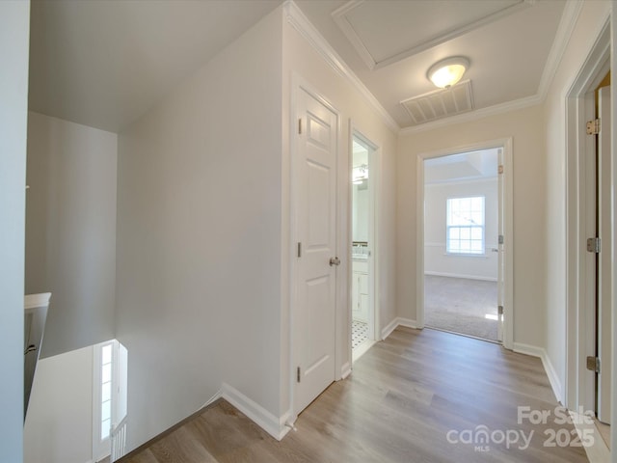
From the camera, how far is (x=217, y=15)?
1.53 m

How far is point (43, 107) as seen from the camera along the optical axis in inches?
103

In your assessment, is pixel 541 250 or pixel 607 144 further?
pixel 541 250

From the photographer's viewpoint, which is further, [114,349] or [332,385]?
[114,349]

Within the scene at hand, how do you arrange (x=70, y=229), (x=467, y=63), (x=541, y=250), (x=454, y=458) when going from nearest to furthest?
(x=454, y=458), (x=467, y=63), (x=541, y=250), (x=70, y=229)

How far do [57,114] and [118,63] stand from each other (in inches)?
61.1

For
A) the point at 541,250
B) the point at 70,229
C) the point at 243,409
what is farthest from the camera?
the point at 70,229

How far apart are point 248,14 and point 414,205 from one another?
8.37ft

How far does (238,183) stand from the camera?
1.69 m

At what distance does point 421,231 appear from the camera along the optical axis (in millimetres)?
3020

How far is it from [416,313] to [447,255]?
4.57 meters

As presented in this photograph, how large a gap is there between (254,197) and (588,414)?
258 cm

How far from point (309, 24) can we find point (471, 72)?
4.91 feet

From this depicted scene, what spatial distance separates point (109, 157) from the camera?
3262mm

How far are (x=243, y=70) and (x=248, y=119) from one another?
0.37 metres

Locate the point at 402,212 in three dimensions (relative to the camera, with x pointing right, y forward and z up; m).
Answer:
(1.24, 3.15, 0.25)

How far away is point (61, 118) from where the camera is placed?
2.86 m

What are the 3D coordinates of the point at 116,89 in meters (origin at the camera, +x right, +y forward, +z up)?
(-1.87, 2.32, 1.38)

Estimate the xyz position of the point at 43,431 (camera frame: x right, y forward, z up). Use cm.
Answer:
(-417, 376, -315)

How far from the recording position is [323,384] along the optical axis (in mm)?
1815

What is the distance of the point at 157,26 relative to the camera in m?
1.63

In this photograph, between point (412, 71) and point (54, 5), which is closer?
point (54, 5)

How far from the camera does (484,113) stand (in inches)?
104
